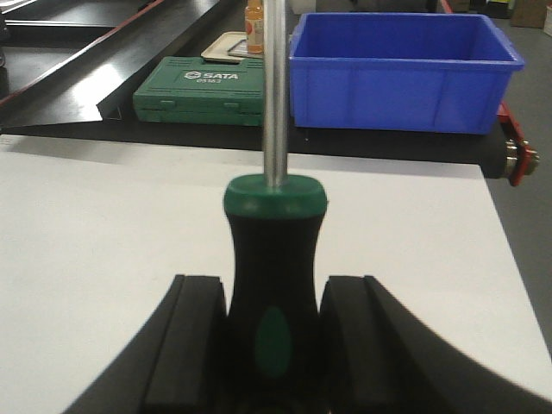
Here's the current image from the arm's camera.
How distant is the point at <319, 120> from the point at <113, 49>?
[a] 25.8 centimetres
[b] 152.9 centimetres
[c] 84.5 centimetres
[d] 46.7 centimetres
[c]
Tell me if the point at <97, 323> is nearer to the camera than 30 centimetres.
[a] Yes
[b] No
[b]
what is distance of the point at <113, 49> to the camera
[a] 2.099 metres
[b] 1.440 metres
[b]
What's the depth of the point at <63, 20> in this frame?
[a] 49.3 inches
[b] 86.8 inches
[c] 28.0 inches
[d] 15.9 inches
[b]
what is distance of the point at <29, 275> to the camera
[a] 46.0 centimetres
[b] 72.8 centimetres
[b]
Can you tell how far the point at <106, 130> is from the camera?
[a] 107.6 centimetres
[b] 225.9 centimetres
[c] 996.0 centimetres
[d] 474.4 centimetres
[a]
